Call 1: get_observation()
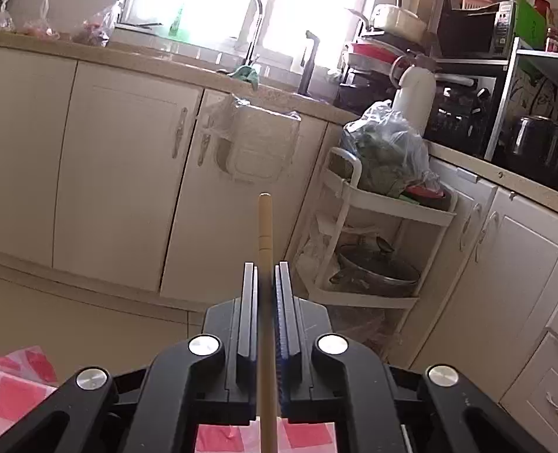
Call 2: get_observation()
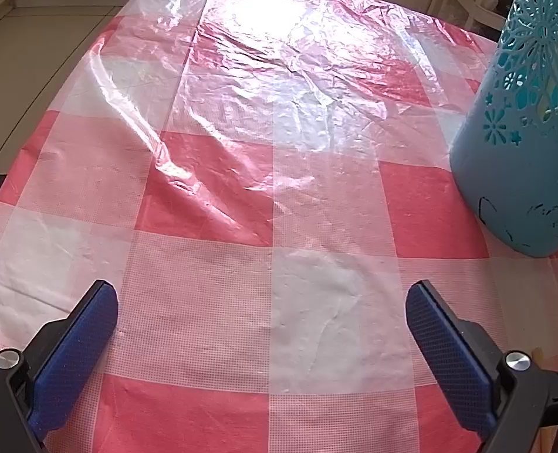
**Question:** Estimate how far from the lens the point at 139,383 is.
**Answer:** I'd say 10.4 cm.

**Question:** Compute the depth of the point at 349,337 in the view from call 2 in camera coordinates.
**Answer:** About 12.9 cm.

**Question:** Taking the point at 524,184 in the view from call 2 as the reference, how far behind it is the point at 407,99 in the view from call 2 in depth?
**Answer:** Just about 7.8 cm.

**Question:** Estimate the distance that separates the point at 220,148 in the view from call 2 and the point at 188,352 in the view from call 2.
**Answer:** Best guess: 9.4 cm.

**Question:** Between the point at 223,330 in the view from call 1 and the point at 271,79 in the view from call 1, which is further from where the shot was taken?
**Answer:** Looks like the point at 271,79 in the view from call 1.

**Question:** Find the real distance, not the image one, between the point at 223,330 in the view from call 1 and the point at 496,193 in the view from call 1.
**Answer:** Around 94.6 cm, point to point.

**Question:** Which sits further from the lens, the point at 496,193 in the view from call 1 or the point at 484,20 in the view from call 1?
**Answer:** The more distant is the point at 484,20 in the view from call 1.

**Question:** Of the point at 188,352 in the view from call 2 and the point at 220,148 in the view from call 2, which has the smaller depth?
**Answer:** I'd say the point at 188,352 in the view from call 2.

